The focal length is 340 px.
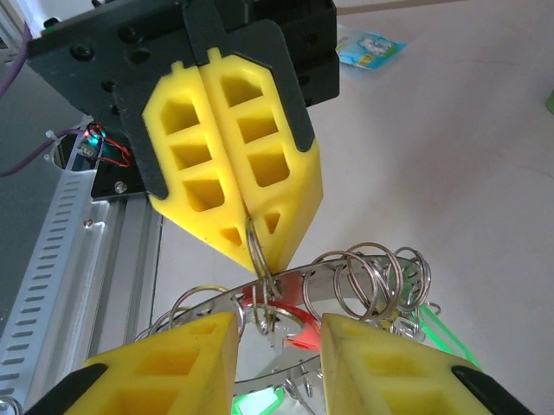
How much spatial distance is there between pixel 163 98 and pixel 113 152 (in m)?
0.346

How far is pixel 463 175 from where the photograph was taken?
36.0 cm

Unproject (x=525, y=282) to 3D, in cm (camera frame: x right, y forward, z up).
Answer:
(21.3, 28.7, -6.4)

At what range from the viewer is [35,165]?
1.378 ft

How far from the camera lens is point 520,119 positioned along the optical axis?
40.4 centimetres

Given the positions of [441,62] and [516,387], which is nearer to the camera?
[516,387]

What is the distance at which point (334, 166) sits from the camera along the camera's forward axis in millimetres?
382

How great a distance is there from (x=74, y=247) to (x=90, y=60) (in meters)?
0.291

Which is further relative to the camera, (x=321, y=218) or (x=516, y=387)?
(x=321, y=218)

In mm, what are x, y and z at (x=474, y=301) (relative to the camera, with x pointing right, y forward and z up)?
(166, 280, -78)

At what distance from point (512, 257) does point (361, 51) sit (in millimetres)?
335

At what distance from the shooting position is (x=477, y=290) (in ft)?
0.938

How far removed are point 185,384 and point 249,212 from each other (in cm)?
4.7

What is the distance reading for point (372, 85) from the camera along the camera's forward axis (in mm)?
465

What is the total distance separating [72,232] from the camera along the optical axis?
355mm

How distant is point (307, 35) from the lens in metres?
0.126

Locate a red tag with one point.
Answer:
[305,335]

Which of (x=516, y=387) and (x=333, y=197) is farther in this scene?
(x=333, y=197)
